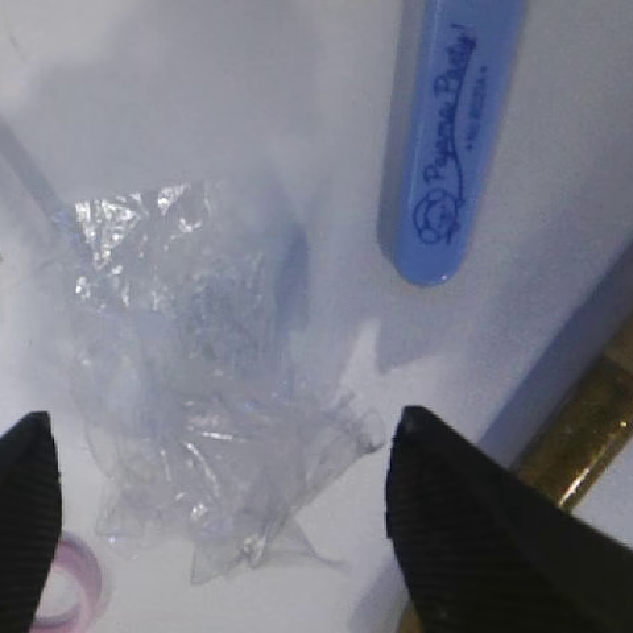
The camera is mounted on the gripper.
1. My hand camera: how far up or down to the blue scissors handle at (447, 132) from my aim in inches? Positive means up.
+1.9
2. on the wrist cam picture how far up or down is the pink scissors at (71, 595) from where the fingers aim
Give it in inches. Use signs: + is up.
-2.9
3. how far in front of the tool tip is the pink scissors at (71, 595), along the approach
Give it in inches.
1.0
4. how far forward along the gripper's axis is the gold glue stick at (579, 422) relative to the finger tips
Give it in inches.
0.7
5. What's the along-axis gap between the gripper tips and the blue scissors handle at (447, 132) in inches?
1.2
